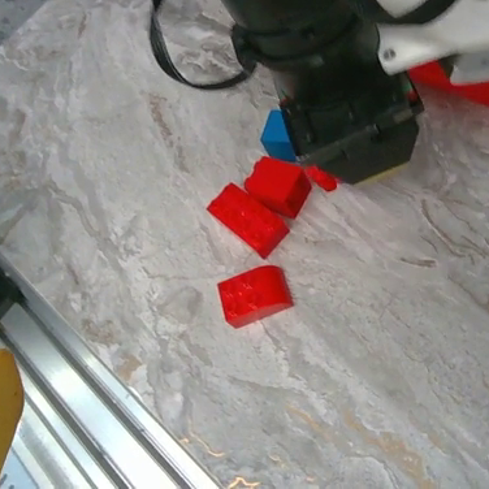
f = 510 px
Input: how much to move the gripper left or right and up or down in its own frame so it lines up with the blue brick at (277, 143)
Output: right 1.0 centimeters, down 8.1 centimeters
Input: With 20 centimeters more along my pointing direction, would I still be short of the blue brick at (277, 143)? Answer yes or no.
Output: yes
